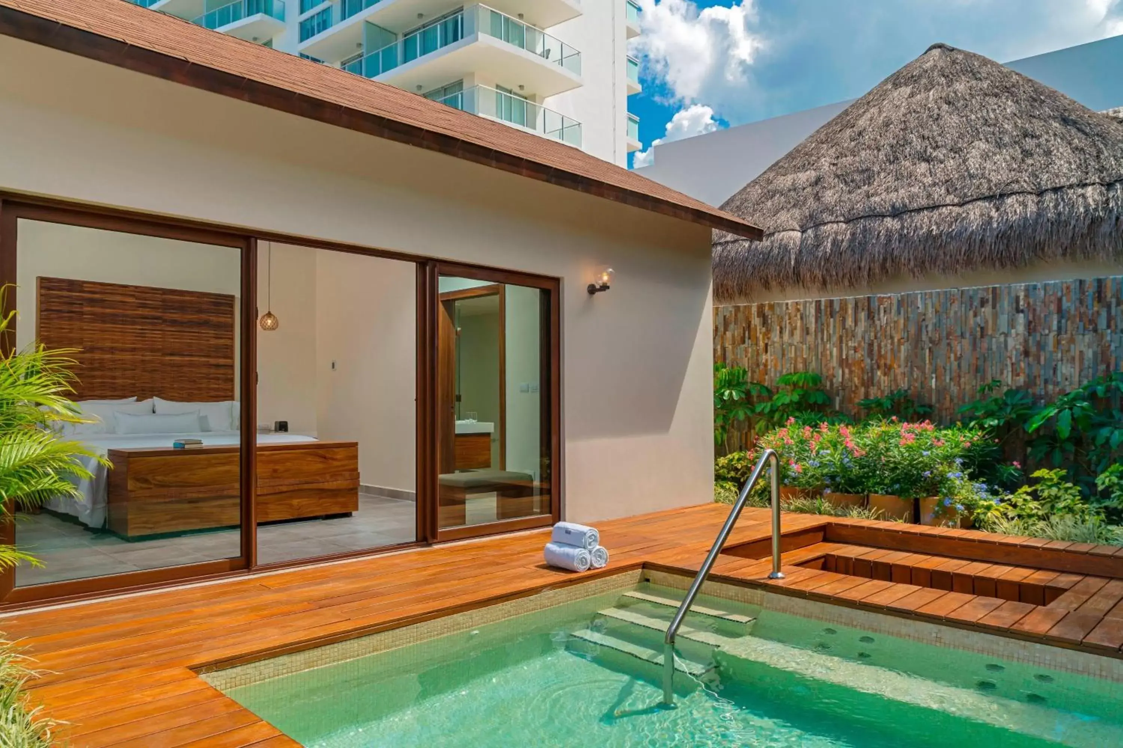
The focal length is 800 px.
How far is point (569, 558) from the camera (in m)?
5.227
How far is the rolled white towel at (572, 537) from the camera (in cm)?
534.8
